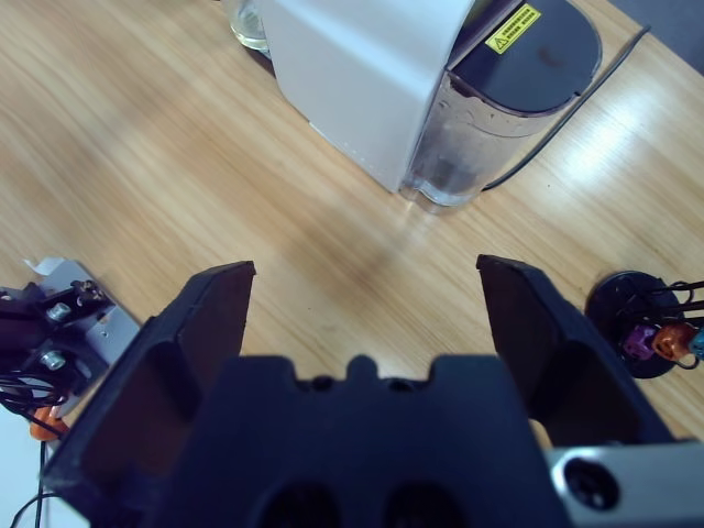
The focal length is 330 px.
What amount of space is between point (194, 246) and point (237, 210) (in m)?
0.06

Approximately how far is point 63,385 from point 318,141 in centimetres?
32.9

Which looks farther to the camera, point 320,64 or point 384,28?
point 320,64

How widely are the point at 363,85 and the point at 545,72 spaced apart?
12.1 cm

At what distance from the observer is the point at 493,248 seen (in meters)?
0.35

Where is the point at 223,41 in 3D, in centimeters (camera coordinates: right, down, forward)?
(-15.9, -27.6, 37.5)

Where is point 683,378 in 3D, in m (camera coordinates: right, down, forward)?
(0.338, 0.104, 0.332)

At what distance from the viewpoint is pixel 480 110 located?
19.6cm

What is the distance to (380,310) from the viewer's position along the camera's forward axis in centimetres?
32.8

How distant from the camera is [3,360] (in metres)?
0.23

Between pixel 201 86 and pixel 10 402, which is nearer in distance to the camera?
pixel 10 402

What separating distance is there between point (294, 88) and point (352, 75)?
11.1 centimetres

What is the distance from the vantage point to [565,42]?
0.647 ft

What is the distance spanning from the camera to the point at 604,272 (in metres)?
0.35

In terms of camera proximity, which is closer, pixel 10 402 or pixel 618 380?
pixel 618 380

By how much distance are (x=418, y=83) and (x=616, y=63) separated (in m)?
0.37

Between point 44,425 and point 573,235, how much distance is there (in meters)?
0.53

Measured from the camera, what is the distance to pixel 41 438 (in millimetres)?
269

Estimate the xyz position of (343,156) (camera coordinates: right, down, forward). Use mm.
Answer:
(-19, -134, 357)

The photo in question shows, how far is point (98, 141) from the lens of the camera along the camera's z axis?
34.3 cm

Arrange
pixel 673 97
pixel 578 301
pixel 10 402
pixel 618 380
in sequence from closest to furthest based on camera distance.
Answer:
pixel 618 380 → pixel 10 402 → pixel 578 301 → pixel 673 97

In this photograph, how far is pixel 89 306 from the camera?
29.1cm

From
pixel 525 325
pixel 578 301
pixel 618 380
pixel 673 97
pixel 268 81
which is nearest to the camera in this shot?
pixel 618 380
